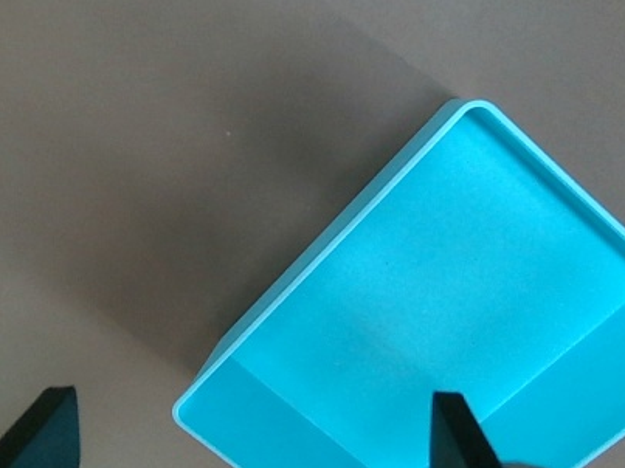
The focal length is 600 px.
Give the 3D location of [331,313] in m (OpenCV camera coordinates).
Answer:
(0.016, 0.068, 0.523)

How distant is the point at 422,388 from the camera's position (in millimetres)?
539

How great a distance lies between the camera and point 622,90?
1.443 feet

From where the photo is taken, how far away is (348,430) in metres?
0.562

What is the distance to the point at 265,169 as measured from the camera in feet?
1.597

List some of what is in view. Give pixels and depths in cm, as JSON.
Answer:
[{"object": "turquoise bin", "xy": [467, 326], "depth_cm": 51.4}]

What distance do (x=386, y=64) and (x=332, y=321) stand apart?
22.1 centimetres

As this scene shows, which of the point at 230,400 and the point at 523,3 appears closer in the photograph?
the point at 523,3

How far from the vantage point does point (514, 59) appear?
1.443 ft

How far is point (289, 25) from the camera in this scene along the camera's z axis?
0.447 meters

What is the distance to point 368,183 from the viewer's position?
1.582ft

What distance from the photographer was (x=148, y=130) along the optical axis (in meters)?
0.486

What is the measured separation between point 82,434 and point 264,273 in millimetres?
259

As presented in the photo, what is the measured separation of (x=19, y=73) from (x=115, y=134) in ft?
0.306

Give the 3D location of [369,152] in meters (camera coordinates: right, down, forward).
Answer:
(0.045, -0.065, 0.474)

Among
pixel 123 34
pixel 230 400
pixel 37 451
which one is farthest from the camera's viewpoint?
pixel 230 400

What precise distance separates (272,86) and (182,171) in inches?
4.11

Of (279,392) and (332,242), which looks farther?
(279,392)
